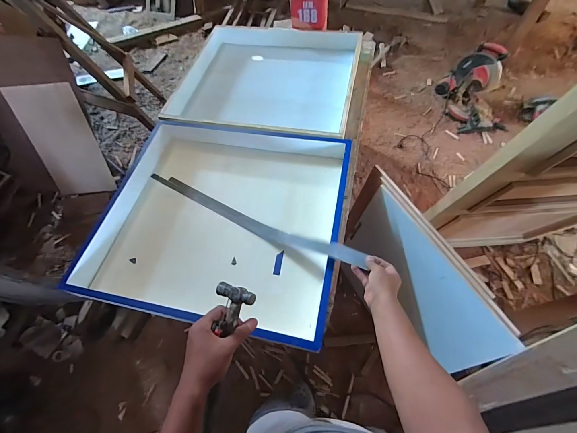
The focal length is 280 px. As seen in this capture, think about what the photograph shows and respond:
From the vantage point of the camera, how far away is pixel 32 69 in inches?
61.60

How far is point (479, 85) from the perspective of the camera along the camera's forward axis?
2.140 m

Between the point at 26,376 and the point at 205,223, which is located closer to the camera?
the point at 205,223

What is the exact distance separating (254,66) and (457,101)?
172.8 cm

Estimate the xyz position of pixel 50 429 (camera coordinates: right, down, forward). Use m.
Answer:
(-1.164, 1.040, 1.366)

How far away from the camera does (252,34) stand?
1.487 meters

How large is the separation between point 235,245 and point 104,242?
1.452 ft

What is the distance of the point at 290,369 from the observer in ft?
4.581

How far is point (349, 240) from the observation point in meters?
1.483

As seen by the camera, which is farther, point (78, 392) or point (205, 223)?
point (78, 392)

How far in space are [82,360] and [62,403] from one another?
0.200 m

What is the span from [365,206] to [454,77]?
1.594 meters

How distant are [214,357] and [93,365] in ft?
4.969

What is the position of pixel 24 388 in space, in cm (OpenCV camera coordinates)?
(-135.6, 88.2, 143.5)

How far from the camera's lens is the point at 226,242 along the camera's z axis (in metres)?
0.932

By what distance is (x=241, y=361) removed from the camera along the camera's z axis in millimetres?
1428

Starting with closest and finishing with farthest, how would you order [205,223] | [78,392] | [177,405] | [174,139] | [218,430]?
[177,405] < [205,223] < [174,139] < [218,430] < [78,392]

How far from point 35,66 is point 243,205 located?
1569 millimetres

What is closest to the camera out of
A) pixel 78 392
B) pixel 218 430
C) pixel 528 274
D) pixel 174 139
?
pixel 174 139

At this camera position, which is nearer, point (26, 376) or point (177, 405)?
point (177, 405)

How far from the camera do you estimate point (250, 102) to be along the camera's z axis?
1.341 meters

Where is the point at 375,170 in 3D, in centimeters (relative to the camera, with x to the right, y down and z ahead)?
(39.2, -20.7, 125.7)

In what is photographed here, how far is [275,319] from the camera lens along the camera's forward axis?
2.668 ft
